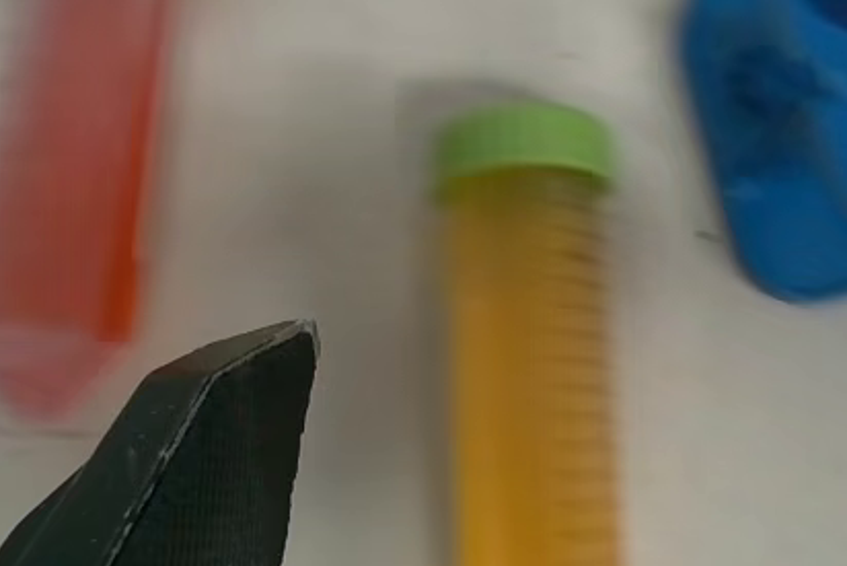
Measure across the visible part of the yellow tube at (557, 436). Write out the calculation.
Actual size ≈ 2.8 cm
Endpoints: (456, 440), (612, 435)
Apparent size = √((612 − 456)² + (440 − 435)²) = 156 px
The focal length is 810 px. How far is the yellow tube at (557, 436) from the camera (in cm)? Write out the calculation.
Depth = focal length × actual size / apparent size = 810 × 2.8 / 156 = 14.5 cm
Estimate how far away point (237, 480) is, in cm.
7.5
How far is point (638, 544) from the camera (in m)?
0.153
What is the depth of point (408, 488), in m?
0.147
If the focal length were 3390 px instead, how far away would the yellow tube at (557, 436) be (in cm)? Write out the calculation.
Depth = focal length × actual size / apparent size = 3390 × 2.8 / 156 = 60.8 cm
